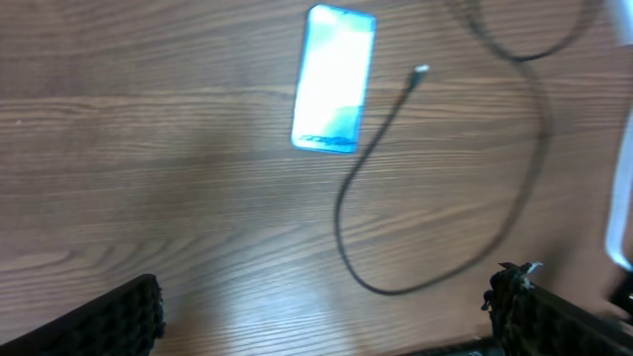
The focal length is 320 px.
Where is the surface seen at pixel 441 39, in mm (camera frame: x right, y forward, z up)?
(150, 387, 169)

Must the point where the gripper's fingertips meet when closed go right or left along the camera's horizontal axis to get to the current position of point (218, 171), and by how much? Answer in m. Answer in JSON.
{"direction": "left", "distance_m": 0.111}

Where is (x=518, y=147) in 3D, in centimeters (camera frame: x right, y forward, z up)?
(27.2, 43.1, 4.1)

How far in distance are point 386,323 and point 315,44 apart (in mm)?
367

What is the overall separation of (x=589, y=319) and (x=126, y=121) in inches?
15.12

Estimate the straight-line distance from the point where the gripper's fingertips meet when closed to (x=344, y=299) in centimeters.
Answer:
34.7

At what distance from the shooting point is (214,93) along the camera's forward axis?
1.143 feet

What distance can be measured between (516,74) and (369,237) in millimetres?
285

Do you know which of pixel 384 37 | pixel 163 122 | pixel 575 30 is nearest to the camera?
pixel 163 122

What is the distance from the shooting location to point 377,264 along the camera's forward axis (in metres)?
0.418

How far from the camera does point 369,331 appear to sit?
433 mm

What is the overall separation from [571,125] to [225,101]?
462 millimetres

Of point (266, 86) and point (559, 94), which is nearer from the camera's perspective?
point (266, 86)

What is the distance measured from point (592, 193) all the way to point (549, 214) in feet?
0.251

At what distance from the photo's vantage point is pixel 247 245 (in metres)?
0.382

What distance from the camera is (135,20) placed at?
0.324 metres

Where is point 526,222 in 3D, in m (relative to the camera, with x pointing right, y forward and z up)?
(0.297, 0.452, -0.062)

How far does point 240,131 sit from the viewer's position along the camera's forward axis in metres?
0.360

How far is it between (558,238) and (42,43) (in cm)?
68.0

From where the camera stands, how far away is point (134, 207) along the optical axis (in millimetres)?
351

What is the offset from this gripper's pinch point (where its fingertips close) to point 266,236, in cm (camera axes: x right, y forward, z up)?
(-6.0, 28.9, -3.6)

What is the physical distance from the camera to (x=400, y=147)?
0.399 m

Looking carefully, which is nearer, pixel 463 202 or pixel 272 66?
pixel 272 66

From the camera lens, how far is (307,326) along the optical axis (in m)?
0.414

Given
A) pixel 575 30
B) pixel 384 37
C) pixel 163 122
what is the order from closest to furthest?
pixel 163 122, pixel 384 37, pixel 575 30

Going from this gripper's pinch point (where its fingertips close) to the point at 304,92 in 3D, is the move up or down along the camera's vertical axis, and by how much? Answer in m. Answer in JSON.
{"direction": "up", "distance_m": 0.130}

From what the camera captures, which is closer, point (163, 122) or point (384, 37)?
point (163, 122)
